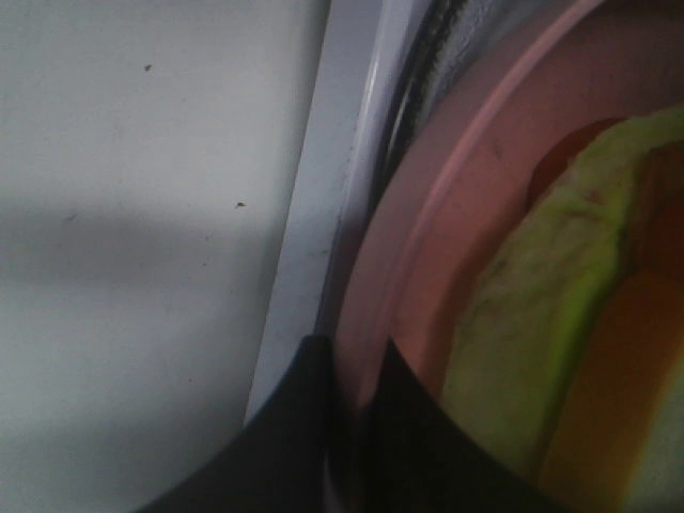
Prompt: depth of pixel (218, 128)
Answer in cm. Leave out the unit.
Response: 15.8

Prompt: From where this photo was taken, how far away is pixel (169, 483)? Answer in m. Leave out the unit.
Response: 0.172

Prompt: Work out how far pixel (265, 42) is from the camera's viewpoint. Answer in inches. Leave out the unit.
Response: 6.3

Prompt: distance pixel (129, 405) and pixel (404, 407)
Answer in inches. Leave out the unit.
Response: 4.3

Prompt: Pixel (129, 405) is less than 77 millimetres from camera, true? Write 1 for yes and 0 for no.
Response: 0

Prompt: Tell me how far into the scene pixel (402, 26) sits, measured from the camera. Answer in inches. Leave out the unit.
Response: 4.9

